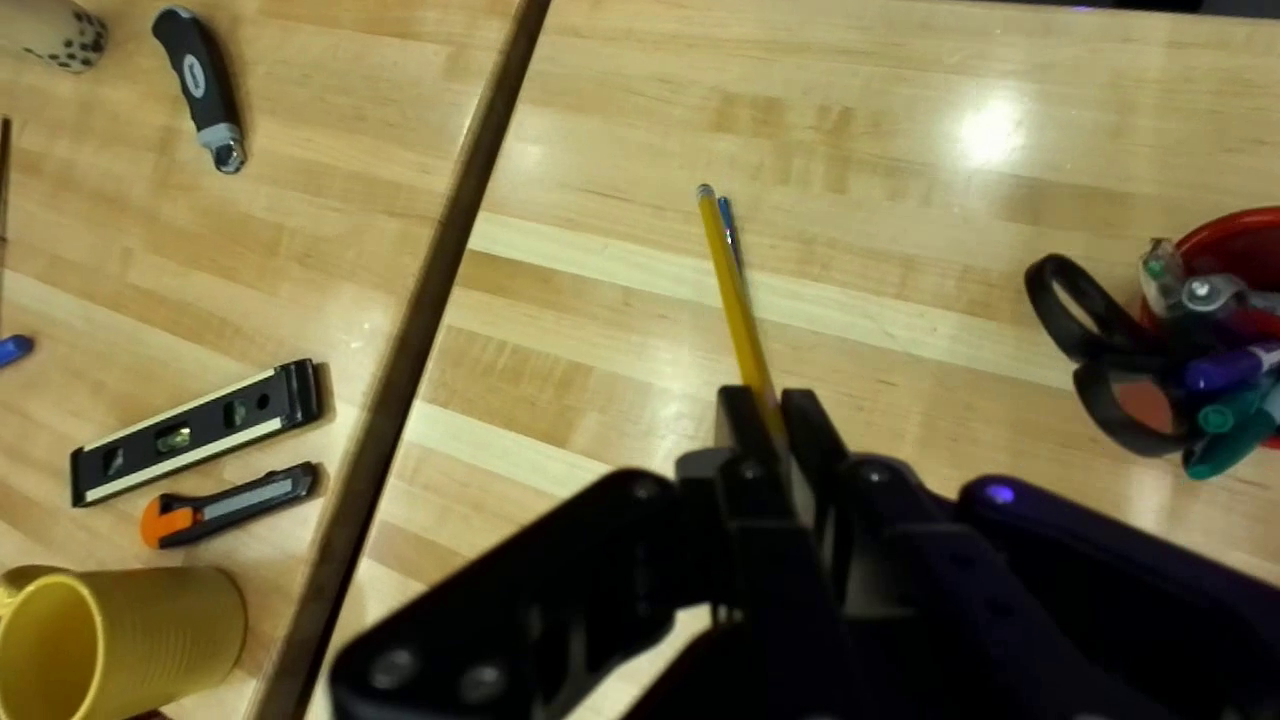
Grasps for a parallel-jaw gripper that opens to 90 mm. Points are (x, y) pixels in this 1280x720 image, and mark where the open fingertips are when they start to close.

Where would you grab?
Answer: [[190, 396], [198, 483]]

